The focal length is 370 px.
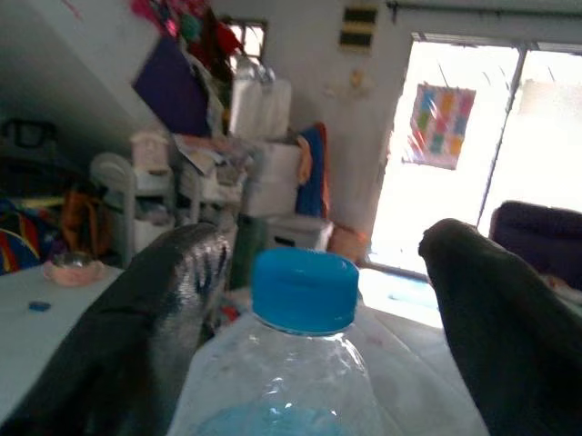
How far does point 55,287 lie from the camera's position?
3.168 feet

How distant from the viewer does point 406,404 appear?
0.383m

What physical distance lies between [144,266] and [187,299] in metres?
0.010

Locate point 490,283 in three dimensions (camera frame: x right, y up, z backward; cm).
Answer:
(3.9, -1.4, -7.2)

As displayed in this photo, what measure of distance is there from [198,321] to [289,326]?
0.101 ft

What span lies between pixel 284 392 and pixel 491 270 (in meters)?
0.065

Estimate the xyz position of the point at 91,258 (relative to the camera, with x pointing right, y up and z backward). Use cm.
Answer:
(-54.4, -12.5, -102.0)

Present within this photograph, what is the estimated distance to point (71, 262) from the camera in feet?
3.259

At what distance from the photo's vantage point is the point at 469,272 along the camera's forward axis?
78 millimetres

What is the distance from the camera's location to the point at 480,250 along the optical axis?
79 millimetres

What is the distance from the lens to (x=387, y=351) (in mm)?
500

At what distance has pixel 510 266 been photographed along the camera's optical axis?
0.072 m

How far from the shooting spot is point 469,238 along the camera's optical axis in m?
0.084

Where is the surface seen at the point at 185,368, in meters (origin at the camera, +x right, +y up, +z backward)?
(-0.020, -0.030, -0.071)

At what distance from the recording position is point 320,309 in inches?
3.90

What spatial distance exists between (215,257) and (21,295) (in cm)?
107.4

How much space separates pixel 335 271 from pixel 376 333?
48.6 centimetres
